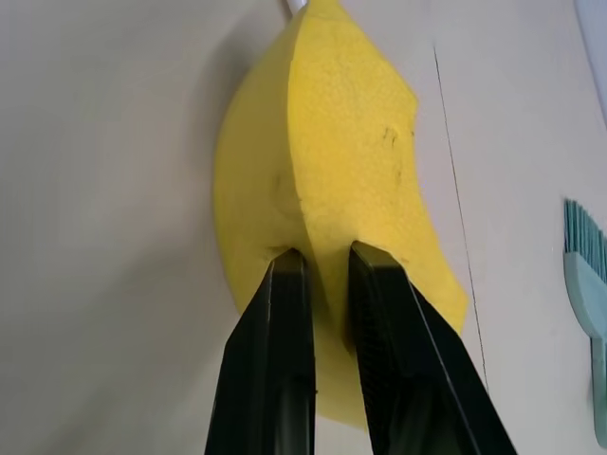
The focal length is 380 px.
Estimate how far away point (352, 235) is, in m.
0.09
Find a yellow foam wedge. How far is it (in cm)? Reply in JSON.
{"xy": [315, 160], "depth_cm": 9.0}
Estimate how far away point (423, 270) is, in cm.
12.1
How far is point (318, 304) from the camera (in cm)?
8.5
